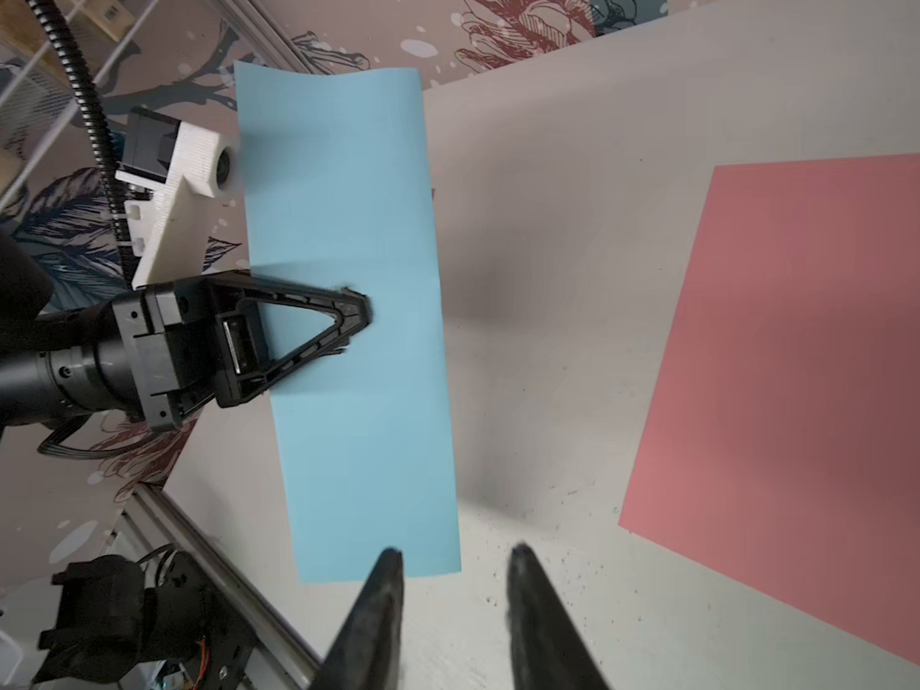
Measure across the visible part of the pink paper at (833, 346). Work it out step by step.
True span ≈ 29.3 cm
Edge pixels: (833, 161), (833, 624)
Apparent span = 624 − 161 = 463 px
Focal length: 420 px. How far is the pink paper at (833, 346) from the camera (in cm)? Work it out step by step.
Depth = focal length × true span / apparent span = 420 × 29.3 / 463 = 26.6 cm
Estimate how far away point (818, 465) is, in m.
0.254
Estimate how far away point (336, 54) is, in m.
0.758
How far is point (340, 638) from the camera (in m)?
0.074
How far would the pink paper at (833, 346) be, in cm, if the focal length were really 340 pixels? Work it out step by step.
Depth = focal length × true span / apparent span = 340 × 29.3 / 463 = 21.5 cm
